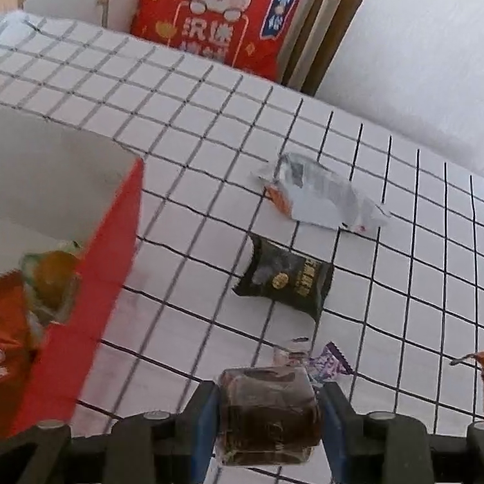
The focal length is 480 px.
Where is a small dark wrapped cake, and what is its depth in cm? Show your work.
Pixel: (266, 416)
Edge pixels: (269, 366), (269, 464)
Size in the image = 464 - 366 = 98 px
Actual size ≈ 2.9 cm
Distance from the camera = focal length · actual size / size in the image = 480 · 2.9 / 98 = 14.2 cm
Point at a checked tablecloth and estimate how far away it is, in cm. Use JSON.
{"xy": [403, 248], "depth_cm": 45.8}
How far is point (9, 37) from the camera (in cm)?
48.0
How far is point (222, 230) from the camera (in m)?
0.408
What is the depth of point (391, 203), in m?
0.491
